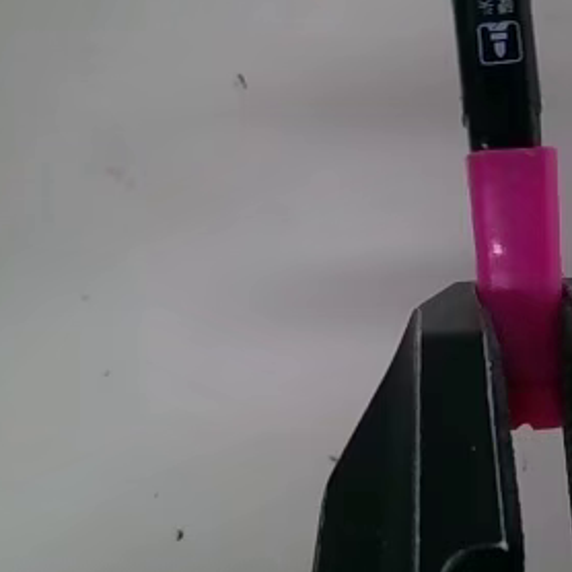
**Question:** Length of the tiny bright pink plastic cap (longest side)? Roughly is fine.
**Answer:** About 3 centimetres.

